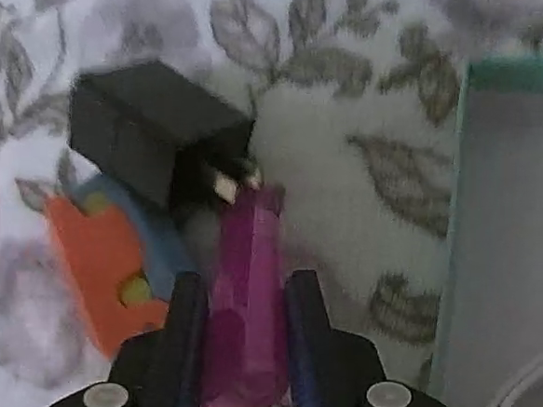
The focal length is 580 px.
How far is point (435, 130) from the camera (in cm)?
18.7
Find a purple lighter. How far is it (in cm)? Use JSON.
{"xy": [246, 374], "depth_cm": 10.7}
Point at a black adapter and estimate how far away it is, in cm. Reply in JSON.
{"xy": [142, 122], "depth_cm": 17.3}
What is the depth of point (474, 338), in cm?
14.8
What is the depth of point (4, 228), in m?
0.23
